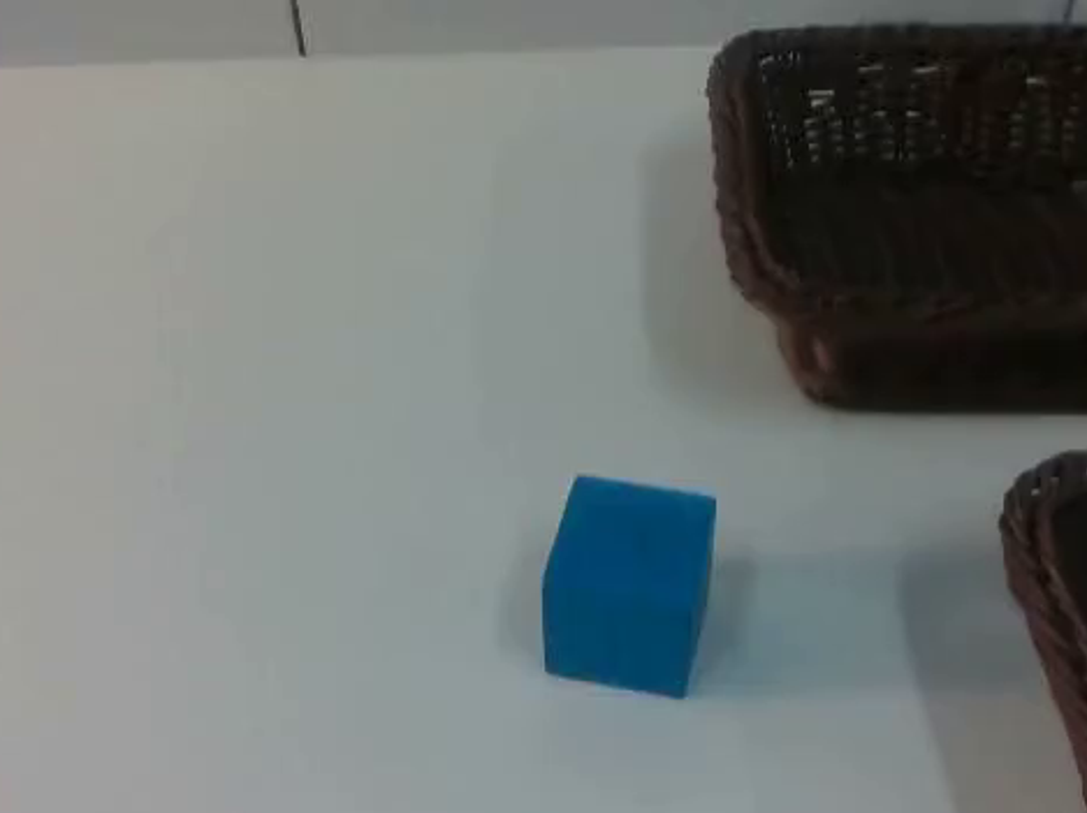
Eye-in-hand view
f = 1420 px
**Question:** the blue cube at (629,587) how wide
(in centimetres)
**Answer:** around 5.1 centimetres

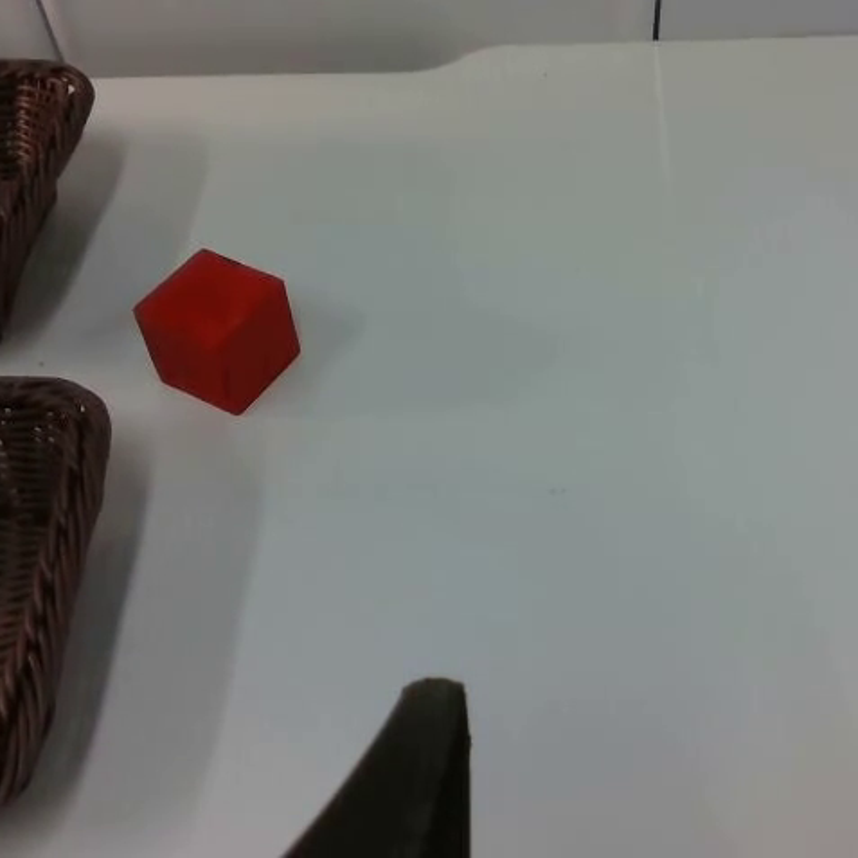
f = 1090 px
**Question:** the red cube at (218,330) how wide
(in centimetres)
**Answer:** around 7.7 centimetres

